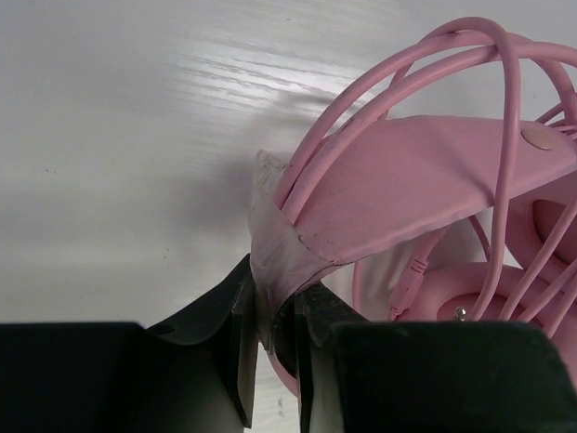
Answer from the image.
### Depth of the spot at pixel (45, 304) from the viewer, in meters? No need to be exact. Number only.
0.17

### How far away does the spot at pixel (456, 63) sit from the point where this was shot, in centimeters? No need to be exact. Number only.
11

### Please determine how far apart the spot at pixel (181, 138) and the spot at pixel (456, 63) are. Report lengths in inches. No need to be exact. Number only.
5

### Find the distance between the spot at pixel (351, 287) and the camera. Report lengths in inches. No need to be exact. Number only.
9

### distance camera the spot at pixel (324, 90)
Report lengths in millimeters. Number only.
199

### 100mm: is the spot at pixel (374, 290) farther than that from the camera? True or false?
true

